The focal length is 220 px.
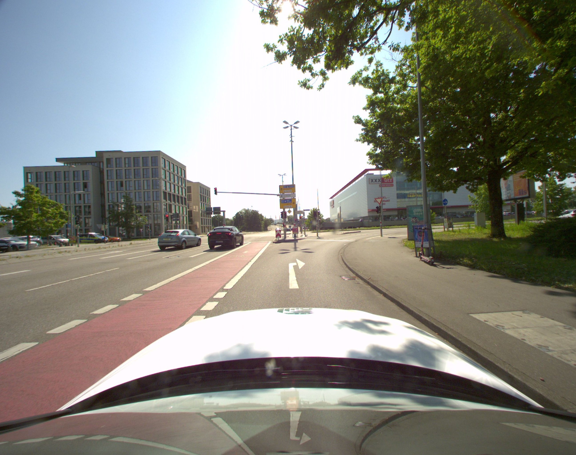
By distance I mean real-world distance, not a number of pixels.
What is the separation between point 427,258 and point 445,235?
11291 millimetres

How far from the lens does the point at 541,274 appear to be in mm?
4819

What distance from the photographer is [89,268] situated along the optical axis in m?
8.85

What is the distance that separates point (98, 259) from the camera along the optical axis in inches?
463

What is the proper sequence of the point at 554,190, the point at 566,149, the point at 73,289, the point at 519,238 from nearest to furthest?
the point at 73,289, the point at 519,238, the point at 566,149, the point at 554,190

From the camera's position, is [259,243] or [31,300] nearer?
[31,300]

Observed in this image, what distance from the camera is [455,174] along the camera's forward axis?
1090 cm

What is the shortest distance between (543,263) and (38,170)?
103707 mm

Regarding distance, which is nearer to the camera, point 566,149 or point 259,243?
point 566,149

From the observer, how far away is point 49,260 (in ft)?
39.0

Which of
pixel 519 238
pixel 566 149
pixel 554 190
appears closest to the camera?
pixel 519 238

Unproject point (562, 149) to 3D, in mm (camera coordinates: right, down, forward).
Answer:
(15150, -4223, 12057)

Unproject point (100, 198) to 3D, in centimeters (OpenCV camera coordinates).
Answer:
(-6074, -864, 6827)

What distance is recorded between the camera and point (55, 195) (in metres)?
65.1

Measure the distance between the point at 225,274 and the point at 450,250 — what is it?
8839 millimetres

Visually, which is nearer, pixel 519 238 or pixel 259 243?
pixel 519 238

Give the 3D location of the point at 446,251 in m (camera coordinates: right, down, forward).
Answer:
(6.30, 1.00, 8.79)

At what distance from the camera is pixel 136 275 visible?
23.8ft

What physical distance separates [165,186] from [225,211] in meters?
31.2

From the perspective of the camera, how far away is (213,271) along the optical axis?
7.74 metres

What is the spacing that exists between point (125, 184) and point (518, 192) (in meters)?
86.3

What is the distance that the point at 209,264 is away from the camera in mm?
9156

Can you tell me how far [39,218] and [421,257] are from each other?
3439 cm
